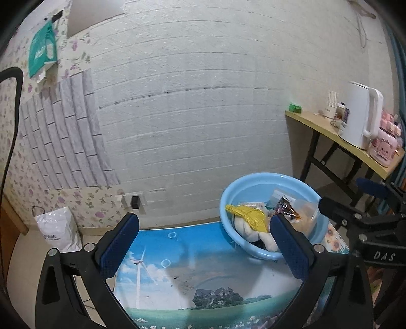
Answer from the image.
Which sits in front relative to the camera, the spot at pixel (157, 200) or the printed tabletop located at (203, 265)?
the printed tabletop located at (203, 265)
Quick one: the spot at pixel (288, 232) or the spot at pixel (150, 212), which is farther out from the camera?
the spot at pixel (150, 212)
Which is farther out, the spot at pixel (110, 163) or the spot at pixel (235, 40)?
the spot at pixel (110, 163)
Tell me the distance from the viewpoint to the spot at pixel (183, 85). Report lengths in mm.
about 543 mm
